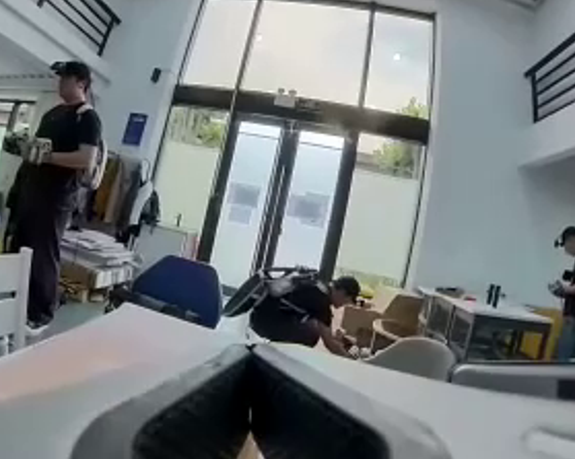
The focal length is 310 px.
Query: Work out how far pixel (221, 147) is from the camera's viewpoint. Report lengths in centimetres.
Result: 396
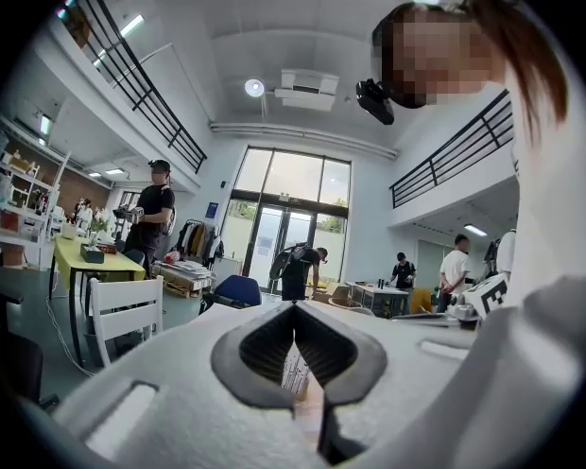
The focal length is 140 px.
Query: Work out how far pixel (174, 168) is from the camera's viewpoint. Report lengths in centimetres.
Result: 268
